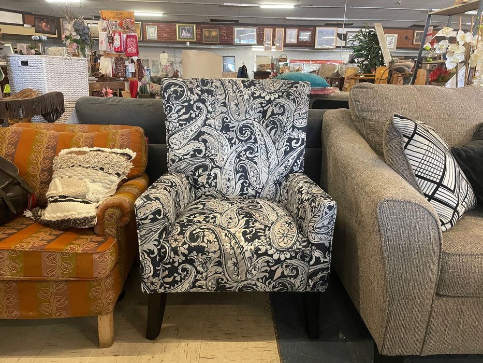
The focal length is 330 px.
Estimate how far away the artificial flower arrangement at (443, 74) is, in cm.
239.5
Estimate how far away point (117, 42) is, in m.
3.432
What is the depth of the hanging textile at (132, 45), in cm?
345.9
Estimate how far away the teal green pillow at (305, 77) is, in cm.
228.9
